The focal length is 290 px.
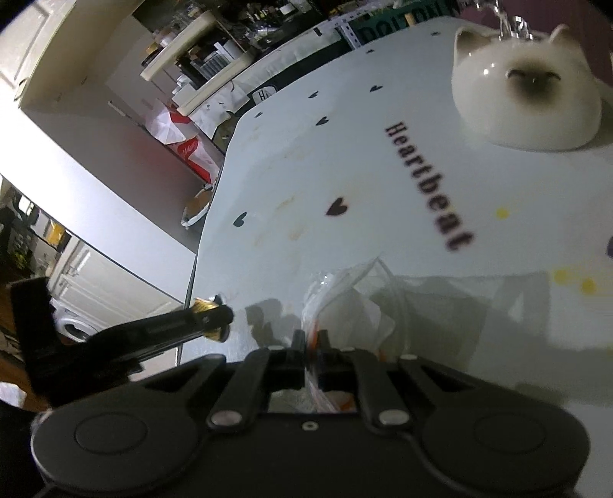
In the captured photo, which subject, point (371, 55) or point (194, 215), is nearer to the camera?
point (371, 55)

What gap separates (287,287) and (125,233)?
113.3 centimetres

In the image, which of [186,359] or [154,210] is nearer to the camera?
[186,359]

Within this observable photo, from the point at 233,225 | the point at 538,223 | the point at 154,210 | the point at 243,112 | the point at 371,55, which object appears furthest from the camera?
the point at 154,210

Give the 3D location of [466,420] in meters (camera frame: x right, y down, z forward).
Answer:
(0.034, 0.034, 0.050)

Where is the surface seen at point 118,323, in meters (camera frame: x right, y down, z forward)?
(-1.417, 0.413, 1.713)

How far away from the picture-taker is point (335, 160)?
0.355 m

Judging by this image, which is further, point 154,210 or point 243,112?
point 154,210

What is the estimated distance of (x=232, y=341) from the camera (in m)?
0.288

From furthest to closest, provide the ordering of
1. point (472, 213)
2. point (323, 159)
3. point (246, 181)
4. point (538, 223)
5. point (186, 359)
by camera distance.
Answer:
point (246, 181)
point (323, 159)
point (186, 359)
point (472, 213)
point (538, 223)

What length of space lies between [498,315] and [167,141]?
3.729 ft

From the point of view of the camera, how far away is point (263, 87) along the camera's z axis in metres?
0.781

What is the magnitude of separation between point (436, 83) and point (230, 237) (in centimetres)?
38.6

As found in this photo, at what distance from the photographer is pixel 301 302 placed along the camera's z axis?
26.5 cm

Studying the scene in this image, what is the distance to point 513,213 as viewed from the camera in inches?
7.47

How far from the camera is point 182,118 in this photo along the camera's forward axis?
0.876 meters

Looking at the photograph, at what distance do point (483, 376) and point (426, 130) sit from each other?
27.3cm

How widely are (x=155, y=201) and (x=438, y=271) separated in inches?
47.58

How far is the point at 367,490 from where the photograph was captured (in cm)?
3.6

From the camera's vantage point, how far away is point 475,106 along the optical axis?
8.30 inches

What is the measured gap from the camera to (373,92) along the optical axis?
0.407 m

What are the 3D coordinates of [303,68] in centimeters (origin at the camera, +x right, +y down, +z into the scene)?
(-3.0, -61.4, 73.6)

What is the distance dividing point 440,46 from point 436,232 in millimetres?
459
